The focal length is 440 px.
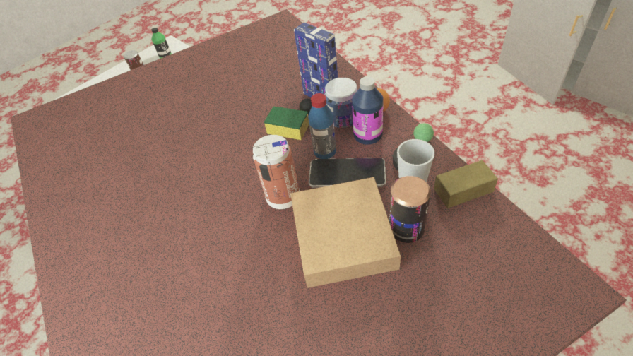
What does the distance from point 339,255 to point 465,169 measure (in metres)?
0.308

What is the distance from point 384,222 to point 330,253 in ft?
0.373

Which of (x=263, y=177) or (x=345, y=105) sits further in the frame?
(x=345, y=105)

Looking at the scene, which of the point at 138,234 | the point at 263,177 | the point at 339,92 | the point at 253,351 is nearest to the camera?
the point at 253,351

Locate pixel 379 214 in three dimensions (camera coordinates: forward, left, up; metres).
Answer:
(0.797, -0.115, -0.066)

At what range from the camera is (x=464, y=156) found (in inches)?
85.48

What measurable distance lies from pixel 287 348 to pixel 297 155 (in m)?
0.428

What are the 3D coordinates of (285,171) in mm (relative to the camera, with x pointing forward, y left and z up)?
(806, 57, 12)

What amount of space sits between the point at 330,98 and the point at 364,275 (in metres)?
0.400

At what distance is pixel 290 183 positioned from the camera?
836mm

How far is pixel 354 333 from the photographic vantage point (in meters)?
0.711

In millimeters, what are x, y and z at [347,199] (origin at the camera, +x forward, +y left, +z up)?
(826, -58, -41)

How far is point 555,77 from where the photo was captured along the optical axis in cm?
225.0

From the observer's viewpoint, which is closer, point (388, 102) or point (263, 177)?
point (263, 177)

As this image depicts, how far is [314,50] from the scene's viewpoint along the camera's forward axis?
38.36 inches

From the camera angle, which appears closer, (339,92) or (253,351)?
(253,351)

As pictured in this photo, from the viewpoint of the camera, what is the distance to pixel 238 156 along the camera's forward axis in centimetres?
99.7

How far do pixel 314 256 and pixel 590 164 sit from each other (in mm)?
1850

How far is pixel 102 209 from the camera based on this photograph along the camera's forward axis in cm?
93.5

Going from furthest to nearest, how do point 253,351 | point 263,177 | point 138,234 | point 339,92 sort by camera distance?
point 339,92, point 138,234, point 263,177, point 253,351

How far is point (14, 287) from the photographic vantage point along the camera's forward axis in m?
1.940

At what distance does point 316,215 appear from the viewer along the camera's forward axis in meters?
0.809

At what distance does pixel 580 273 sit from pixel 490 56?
87.26 inches
